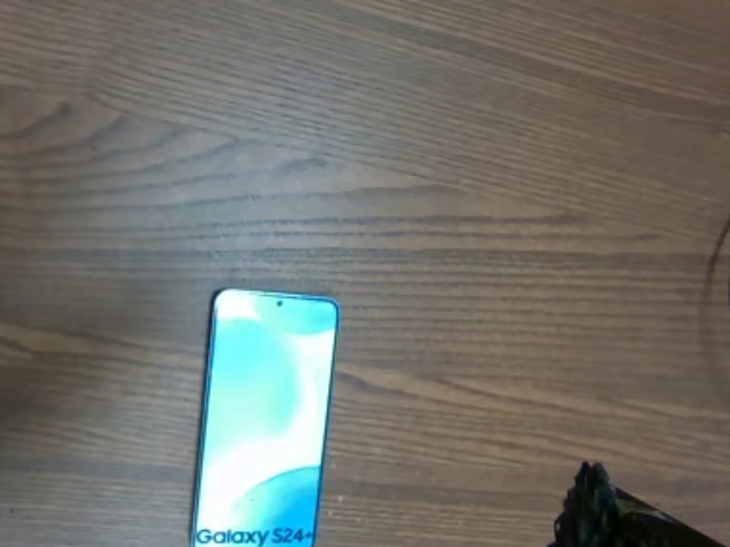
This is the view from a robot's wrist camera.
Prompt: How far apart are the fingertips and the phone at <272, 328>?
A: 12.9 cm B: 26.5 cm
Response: B

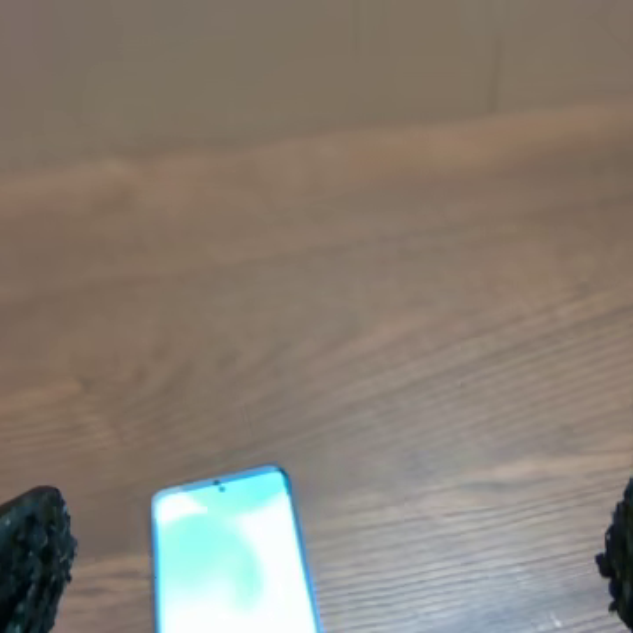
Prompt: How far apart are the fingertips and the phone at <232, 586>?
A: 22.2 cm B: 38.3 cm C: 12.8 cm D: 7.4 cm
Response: A

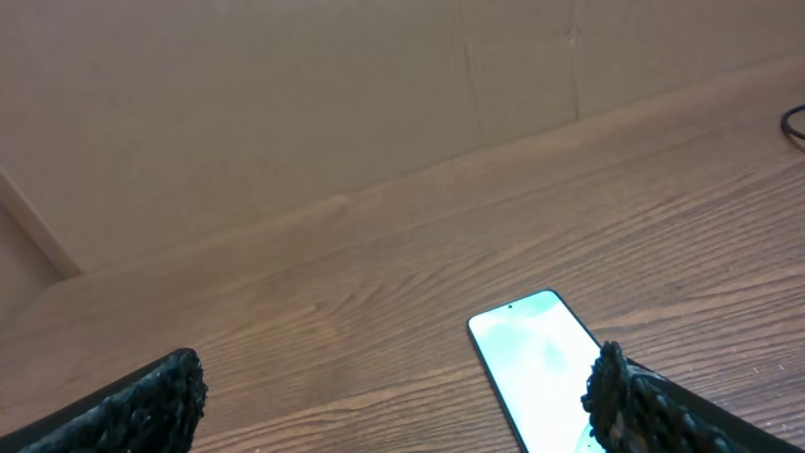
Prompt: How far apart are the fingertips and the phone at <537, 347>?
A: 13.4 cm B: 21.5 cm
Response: B

